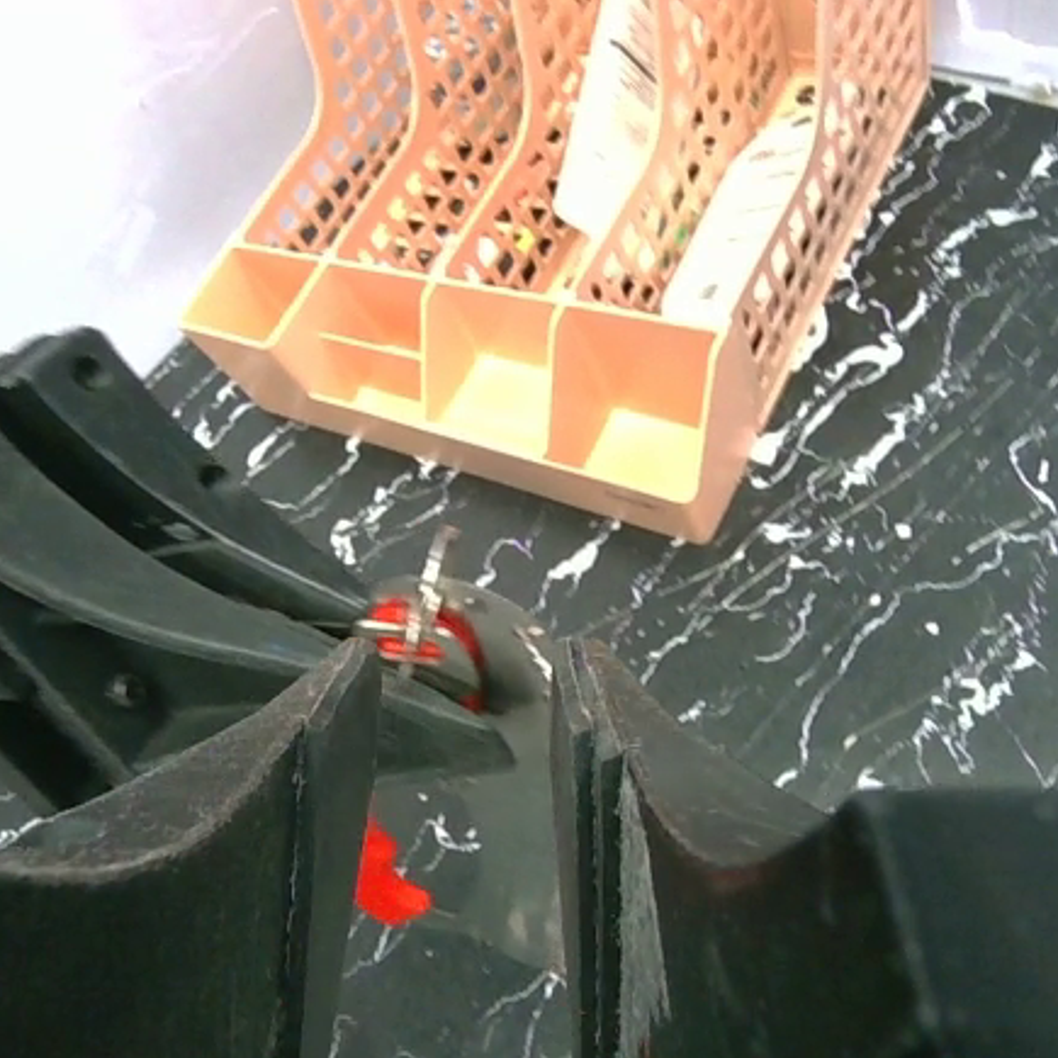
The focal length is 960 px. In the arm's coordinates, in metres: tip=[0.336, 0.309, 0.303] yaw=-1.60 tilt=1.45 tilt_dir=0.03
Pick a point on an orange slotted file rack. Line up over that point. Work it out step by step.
Orange slotted file rack: at (407, 297)
Spot straight below the gripper: (762, 947)
Error right in the image ≈ -0.130 m
Error up in the image ≈ 0.327 m
Image right, in the arm's axes = (cos(yaw), sin(yaw)) = (cos(-1.60), sin(-1.60)) = (-0.029, -1.000)
Image up, in the arm's axes = (-sin(yaw), cos(yaw)) = (1.000, -0.029)
Move = error right × image right + error up × image up = -0.130 × (-0.029, -1.000) + 0.327 × (1.000, -0.029) = (0.331, 0.121) m
New position = tip + move = (0.336, 0.309) + (0.331, 0.121) = (0.667, 0.430) m
Length of the move = √(0.331² + 0.121²) = 0.352 m
Lined up already (within 0.02 m)? 0.352 ≥ 0.02, so no
